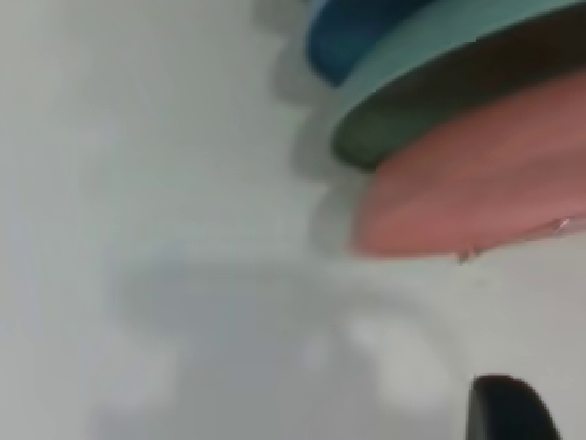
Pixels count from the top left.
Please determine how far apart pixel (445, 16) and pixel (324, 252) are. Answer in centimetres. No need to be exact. 18
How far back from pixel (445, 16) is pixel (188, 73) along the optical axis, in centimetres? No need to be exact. 17
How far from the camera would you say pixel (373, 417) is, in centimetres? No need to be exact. 44
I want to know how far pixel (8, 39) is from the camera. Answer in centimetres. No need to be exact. 47
